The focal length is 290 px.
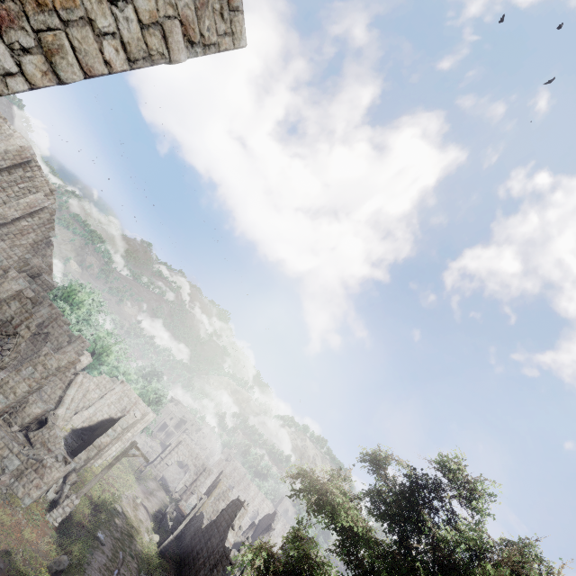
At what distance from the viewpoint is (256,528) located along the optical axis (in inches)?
1666

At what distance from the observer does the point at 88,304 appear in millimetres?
45156

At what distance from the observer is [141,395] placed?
39156 millimetres

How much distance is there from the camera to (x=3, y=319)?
1672cm

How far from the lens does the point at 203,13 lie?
459 centimetres

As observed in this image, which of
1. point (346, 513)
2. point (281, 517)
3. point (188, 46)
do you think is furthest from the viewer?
point (281, 517)

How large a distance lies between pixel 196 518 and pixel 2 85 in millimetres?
39507

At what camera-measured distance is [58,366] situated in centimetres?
1650

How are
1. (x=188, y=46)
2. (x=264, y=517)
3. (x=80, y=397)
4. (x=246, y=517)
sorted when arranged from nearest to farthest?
(x=188, y=46)
(x=80, y=397)
(x=264, y=517)
(x=246, y=517)

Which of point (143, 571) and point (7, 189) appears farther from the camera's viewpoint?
point (7, 189)

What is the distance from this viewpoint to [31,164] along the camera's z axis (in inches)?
893

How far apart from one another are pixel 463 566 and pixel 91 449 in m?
23.3

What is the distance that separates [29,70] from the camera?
3.47m

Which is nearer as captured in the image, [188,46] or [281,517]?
[188,46]

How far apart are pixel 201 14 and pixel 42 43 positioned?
239 centimetres

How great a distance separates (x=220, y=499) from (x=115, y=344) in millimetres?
24209

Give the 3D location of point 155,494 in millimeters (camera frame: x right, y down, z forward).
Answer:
(-15974, 24855, 34656)

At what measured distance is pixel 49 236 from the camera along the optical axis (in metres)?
29.3

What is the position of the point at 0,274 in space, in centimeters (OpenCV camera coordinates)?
(-1750, -79, 1753)

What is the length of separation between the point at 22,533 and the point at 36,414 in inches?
345

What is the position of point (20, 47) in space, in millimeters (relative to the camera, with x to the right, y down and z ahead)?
(-3101, -2789, 3336)

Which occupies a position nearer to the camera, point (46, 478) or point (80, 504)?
point (46, 478)

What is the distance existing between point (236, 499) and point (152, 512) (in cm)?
998
